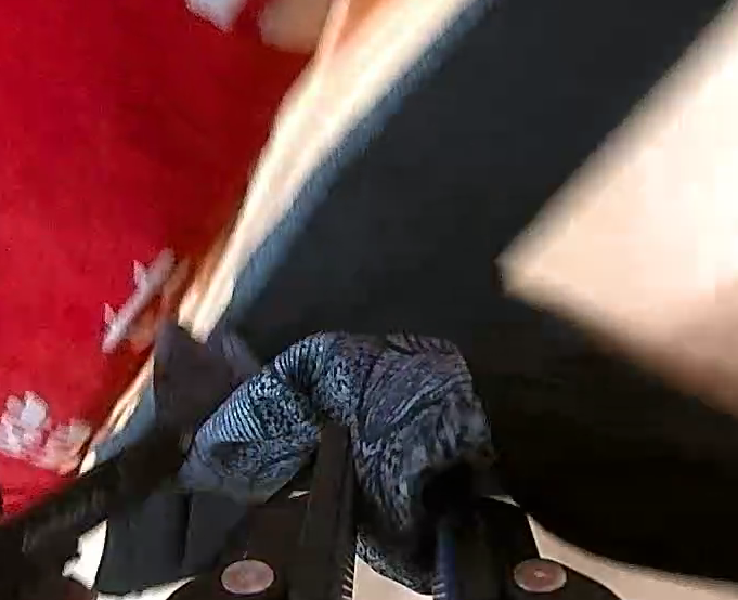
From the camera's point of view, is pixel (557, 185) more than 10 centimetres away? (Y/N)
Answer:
Y
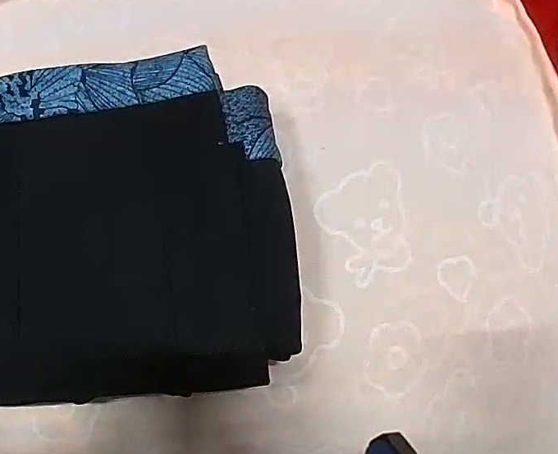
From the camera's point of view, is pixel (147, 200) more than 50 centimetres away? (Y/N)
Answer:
N
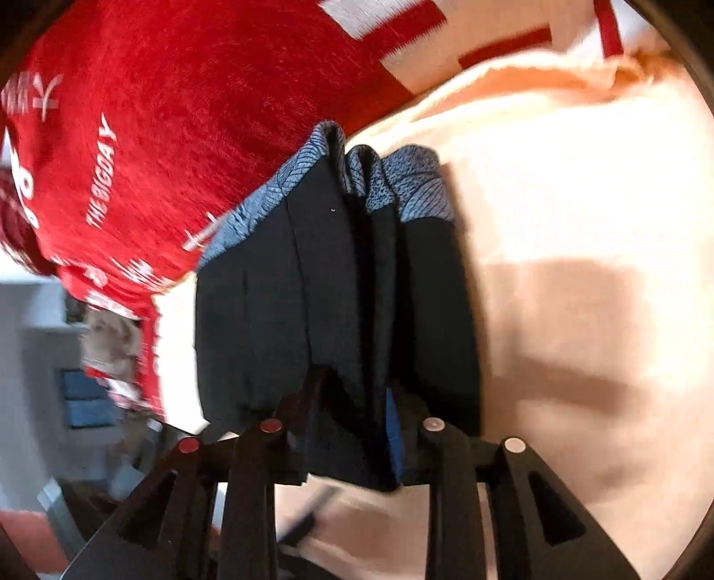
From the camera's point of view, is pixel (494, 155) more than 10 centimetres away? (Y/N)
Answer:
Y
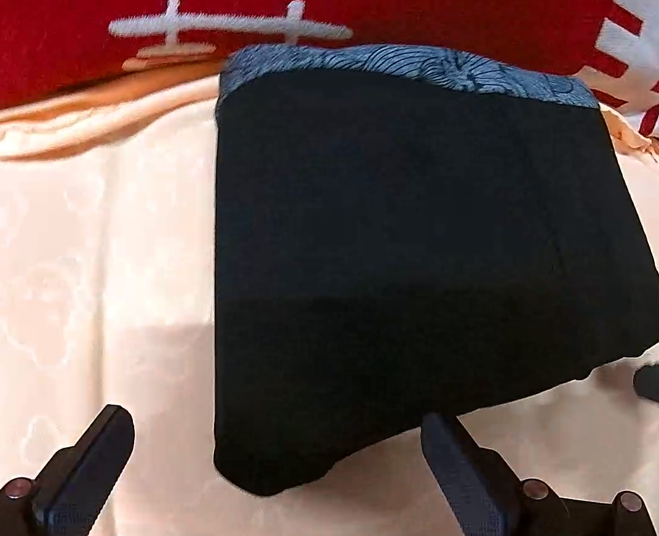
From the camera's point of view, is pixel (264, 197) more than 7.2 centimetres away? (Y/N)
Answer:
Y
